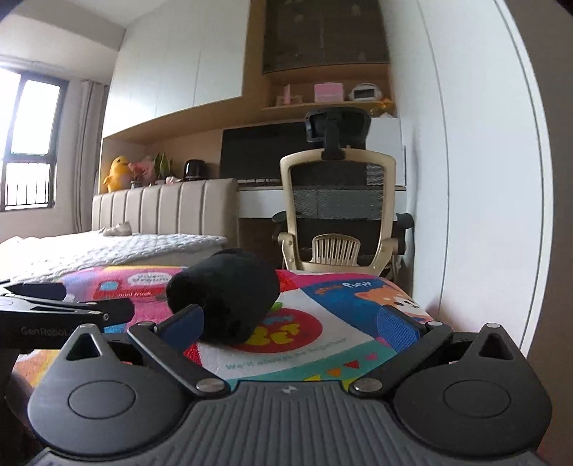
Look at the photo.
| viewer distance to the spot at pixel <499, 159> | 0.9ft |
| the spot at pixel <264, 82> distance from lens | 5.5ft |
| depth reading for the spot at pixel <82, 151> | 6.9ft |
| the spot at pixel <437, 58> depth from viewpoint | 1.5ft |
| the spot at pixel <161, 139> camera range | 7.0ft |
